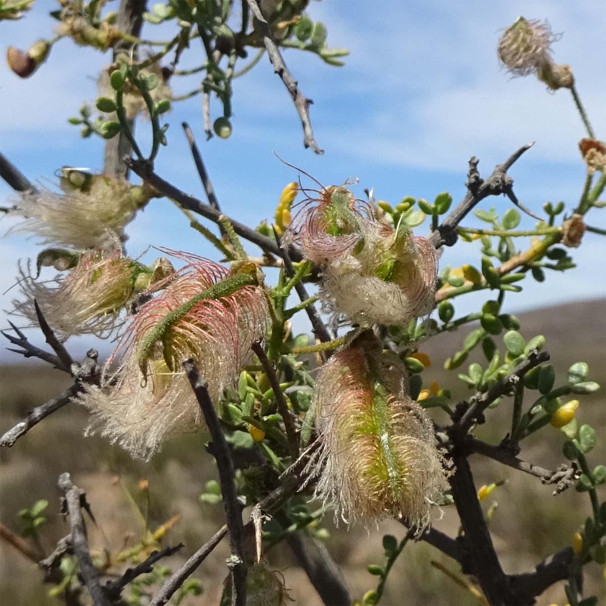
**does the feathery seed pod near (171, 338) exceed 7 cm in distance from the camera
1) No
2) Yes**
2)

**does the twig near (205, 209) exceed 36 cm in distance from the camera
1) Yes
2) No**
2)

**does the surface at (392, 239) exceed 30 cm in distance from the camera
1) No
2) Yes**
1)

**does the surface at (154, 418) exceed 9 cm in distance from the camera
1) Yes
2) No**
1)

**does the surface at (54, 201) exceed 8 cm in distance from the camera
1) No
2) Yes**
2)

